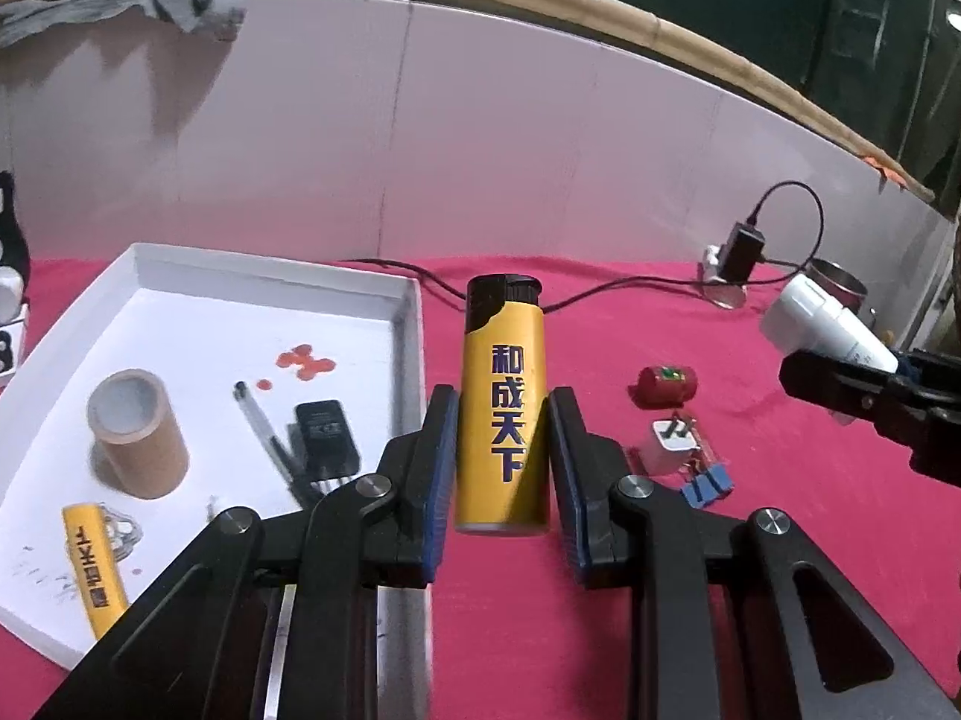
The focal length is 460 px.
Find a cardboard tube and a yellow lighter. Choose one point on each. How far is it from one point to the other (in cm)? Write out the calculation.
Cardboard tube: pixel (131, 418), depth ≈ 16.6 cm
Yellow lighter: pixel (503, 377), depth ≈ 11.9 cm
Gap across the image ≈ 18.6 cm
Depth gap = 16.6 − 11.9 = 4.7 cm
Total distance = √(gap across the image² + depth gap²) = √(18.6² + 4.7²) = 19.2 cm
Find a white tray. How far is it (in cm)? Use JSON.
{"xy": [205, 320], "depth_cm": 30.0}
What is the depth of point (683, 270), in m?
0.580
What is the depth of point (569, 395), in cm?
11.4
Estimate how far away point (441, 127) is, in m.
0.396
